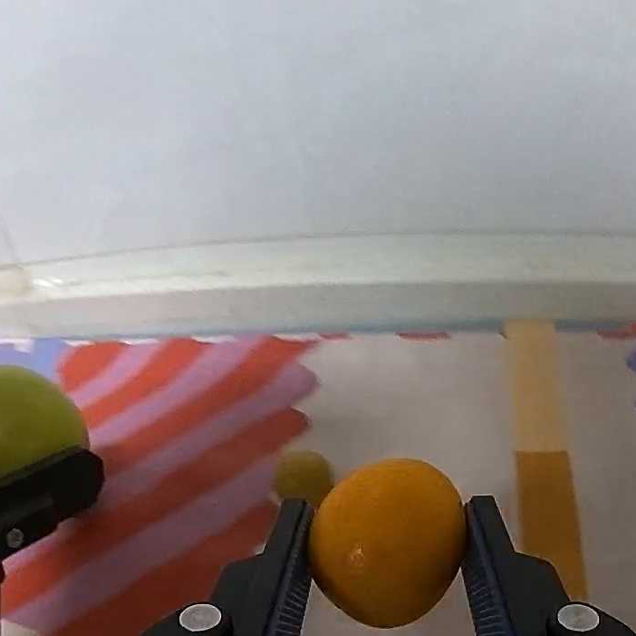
Prompt: To get to the small orange at [386, 538], must the large yellow-green fruit at [4, 419] move right or left in the picture?
Response: right

Prompt: To bring the large yellow-green fruit at [4, 419] over to the small orange at [386, 538], does the robot need to move it down or up in the image?
Response: down

Prompt: Is the small orange at [386, 538] more than 5 cm wide from edge to edge?
Response: Nope.

